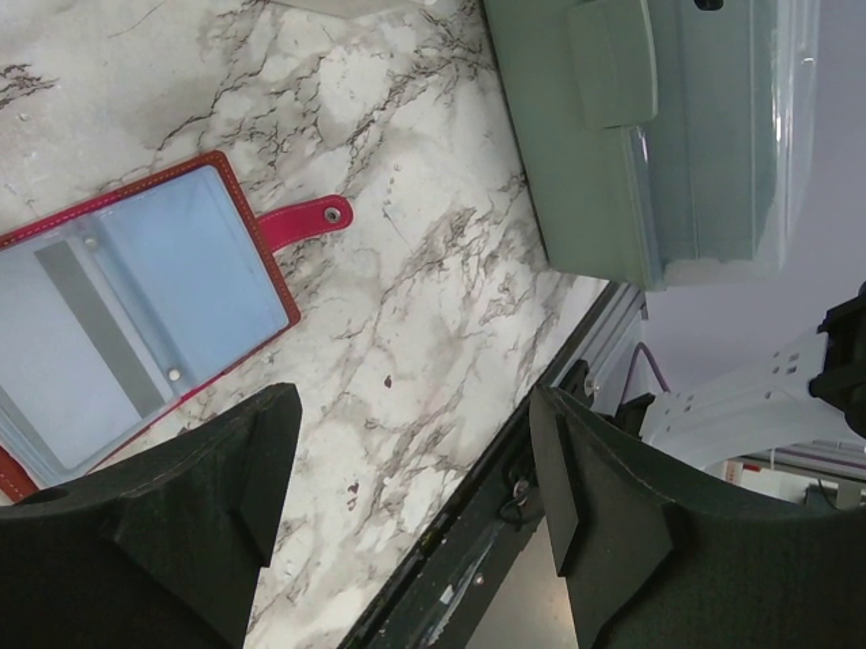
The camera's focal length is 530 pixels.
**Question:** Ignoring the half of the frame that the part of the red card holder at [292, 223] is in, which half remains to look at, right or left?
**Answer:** right

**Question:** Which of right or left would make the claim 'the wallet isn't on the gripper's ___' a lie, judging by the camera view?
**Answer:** left

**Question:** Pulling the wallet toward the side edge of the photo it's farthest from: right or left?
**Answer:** right

